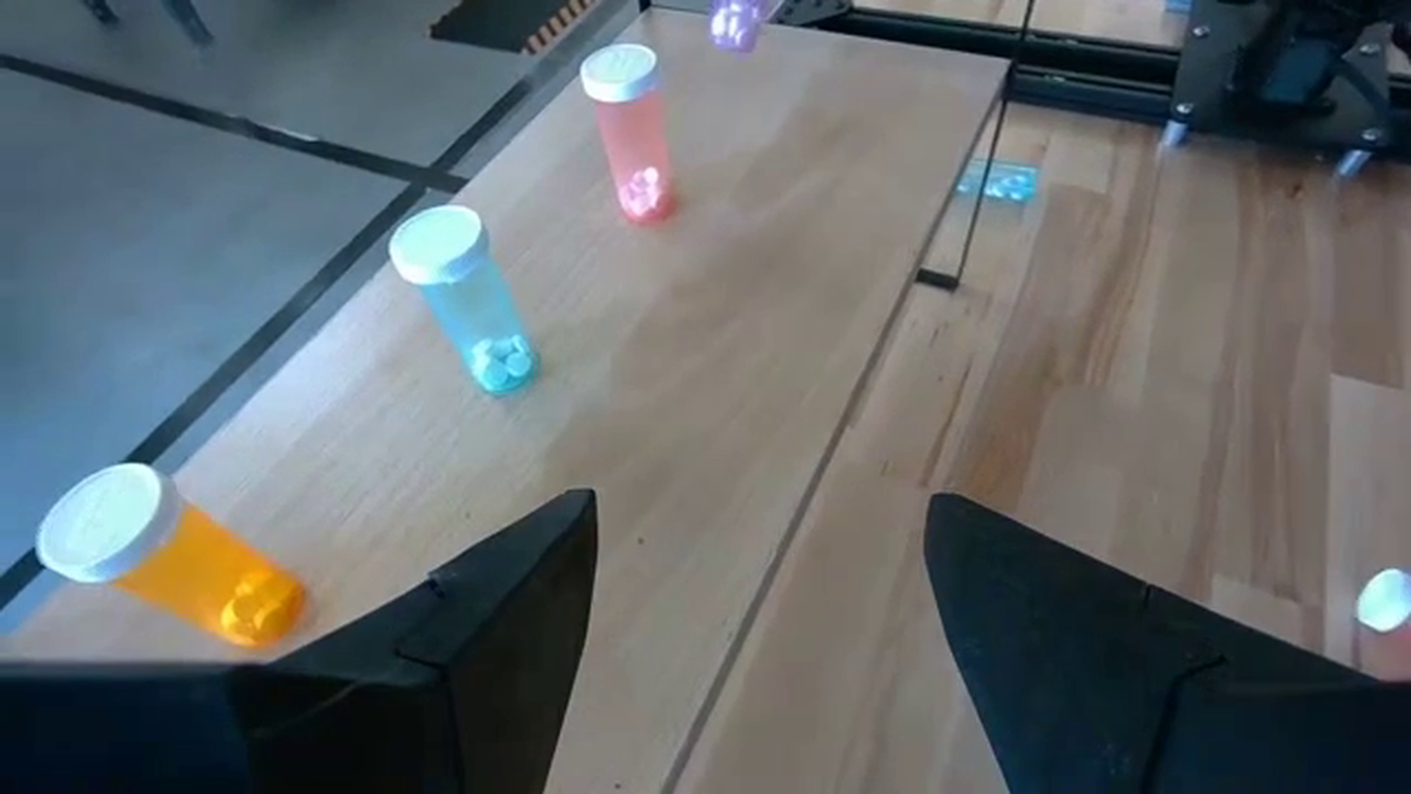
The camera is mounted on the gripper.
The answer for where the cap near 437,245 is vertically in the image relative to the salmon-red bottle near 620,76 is down.
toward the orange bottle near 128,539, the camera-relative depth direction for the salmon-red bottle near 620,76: closer
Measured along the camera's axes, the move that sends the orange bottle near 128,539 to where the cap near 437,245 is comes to 2.0 inches to the right, 2.9 inches up and 1.7 inches forward.
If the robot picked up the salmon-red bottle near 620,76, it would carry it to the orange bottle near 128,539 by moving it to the left in the frame.
